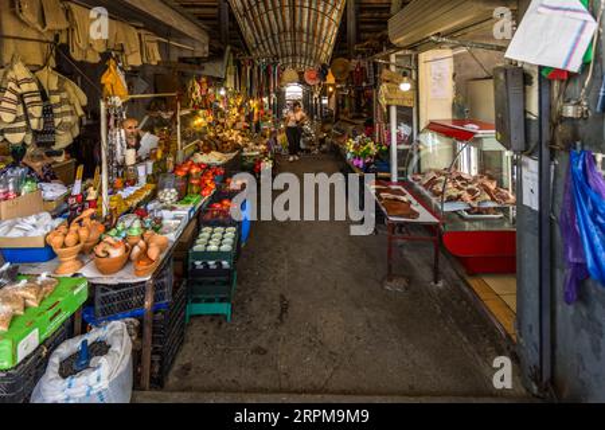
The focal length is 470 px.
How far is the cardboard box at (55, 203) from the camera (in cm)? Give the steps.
Edge pixels: (43, 206), (67, 200)
True size ≈ 23.6 cm
Apparent size = √((67 - 43)² + (206 - 200)²) = 25 px
Distance = focal length × true size / apparent size = 470 × 23.6 / 25 = 443.7 cm
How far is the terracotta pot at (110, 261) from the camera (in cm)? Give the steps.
Edge pixels: (93, 261), (129, 254)
True size ≈ 25.9 cm
Apparent size = √((129 - 93)² + (261 - 254)²) = 37 px
Distance = focal length × true size / apparent size = 470 × 25.9 / 37 = 329.0 cm
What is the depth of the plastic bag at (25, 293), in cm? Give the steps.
Edge pixels: (5, 291), (44, 291)
True size ≈ 22.5 cm
Apparent size = 44 - 5 = 39 px
Distance = focal length × true size / apparent size = 470 × 22.5 / 39 = 271.2 cm
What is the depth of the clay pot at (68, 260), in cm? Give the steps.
Edge pixels: (68, 246), (68, 275)
True size ≈ 20.7 cm
Apparent size = 275 - 246 = 29 px
Distance = focal length × true size / apparent size = 470 × 20.7 / 29 = 335.5 cm
